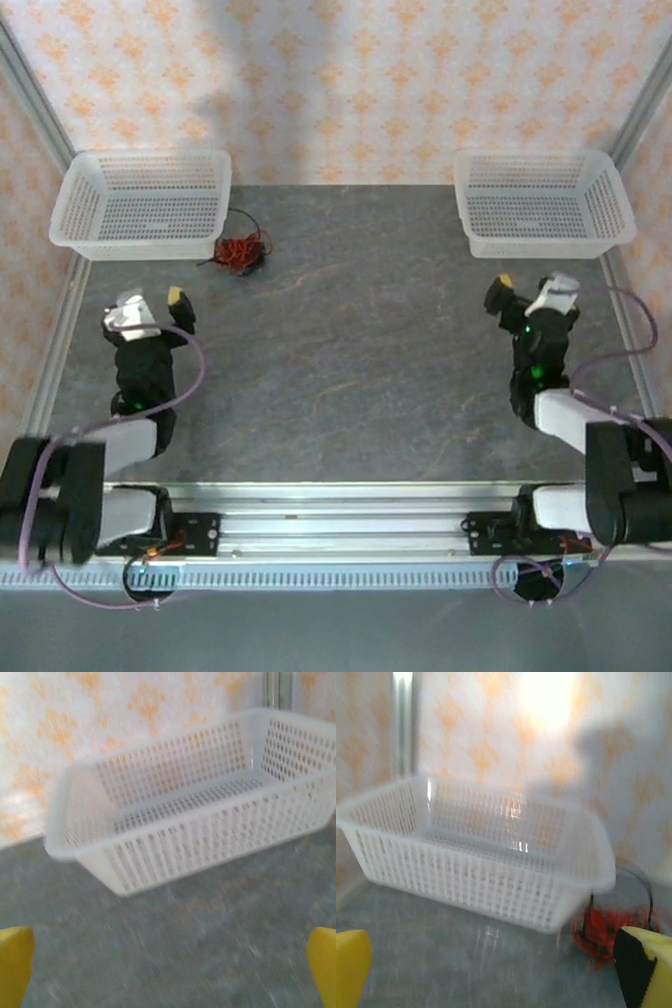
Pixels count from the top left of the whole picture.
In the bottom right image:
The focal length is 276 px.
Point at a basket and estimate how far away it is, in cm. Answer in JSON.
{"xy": [477, 857], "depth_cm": 28.3}
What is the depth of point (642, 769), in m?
0.445
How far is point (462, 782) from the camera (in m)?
0.523
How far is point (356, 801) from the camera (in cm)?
37.3
